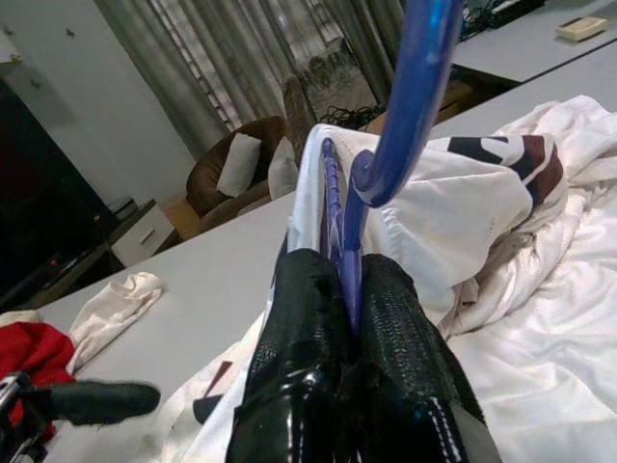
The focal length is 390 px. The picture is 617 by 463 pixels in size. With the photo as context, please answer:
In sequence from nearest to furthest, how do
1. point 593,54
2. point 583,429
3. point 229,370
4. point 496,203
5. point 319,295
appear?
point 319,295 → point 583,429 → point 496,203 → point 229,370 → point 593,54

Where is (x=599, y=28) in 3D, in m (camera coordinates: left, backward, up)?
(-0.531, -0.693, 0.368)

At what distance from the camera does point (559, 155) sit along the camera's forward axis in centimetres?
34.6

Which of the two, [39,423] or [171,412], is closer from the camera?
[39,423]

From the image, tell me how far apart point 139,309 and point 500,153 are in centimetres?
63.3

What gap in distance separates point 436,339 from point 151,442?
1.308ft

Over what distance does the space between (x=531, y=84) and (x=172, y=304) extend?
72.3 cm

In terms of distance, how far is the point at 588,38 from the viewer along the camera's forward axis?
0.701 meters

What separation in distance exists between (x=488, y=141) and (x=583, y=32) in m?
0.643

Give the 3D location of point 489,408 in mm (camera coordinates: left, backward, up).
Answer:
(-108, -227, -105)

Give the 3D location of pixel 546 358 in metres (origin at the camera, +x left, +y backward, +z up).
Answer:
(-0.148, -0.237, -0.078)

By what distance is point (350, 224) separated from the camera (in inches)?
3.25

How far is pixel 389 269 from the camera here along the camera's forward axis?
0.078 metres

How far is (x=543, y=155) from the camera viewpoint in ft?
0.936

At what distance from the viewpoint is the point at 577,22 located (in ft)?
2.455

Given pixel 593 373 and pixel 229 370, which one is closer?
pixel 593 373

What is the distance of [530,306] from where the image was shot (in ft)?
0.897

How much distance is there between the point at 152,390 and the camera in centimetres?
23.3

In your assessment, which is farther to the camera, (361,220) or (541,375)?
(541,375)

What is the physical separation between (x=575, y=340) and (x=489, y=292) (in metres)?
0.057

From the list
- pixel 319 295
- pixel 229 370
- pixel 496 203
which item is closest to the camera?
pixel 319 295

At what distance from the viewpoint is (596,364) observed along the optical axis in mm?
220

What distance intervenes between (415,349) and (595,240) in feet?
1.023
